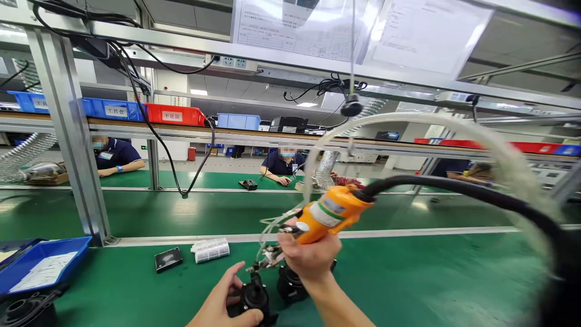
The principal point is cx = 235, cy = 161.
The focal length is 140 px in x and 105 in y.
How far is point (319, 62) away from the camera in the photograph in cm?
32.8

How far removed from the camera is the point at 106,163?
124.1 centimetres

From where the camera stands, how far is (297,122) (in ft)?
2.05

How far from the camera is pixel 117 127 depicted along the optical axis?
38.6cm

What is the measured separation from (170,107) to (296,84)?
472mm

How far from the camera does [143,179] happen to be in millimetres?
1339

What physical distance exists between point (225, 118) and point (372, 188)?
40.5cm

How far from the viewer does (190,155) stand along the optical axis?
4.26 meters

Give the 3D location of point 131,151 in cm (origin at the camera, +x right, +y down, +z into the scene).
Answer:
(-95.5, -11.8, 130.0)

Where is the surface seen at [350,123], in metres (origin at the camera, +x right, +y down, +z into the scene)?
(0.207, -0.088, 0.251)

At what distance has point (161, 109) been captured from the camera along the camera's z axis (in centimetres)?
36.5

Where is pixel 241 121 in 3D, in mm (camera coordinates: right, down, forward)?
(22, -160, 434)

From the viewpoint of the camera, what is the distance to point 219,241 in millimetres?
469

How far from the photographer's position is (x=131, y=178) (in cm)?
125.9
